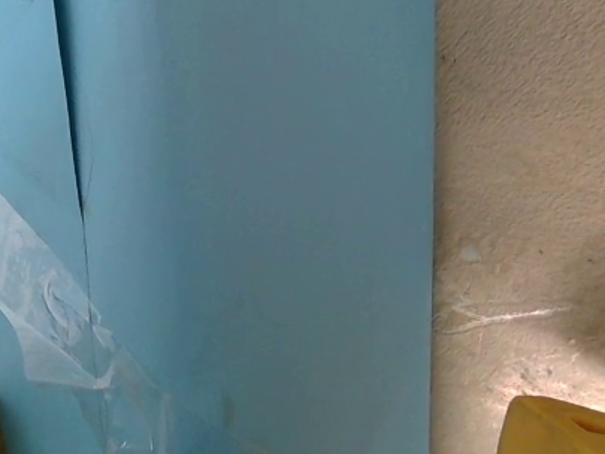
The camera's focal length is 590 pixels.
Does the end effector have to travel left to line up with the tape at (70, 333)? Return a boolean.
True
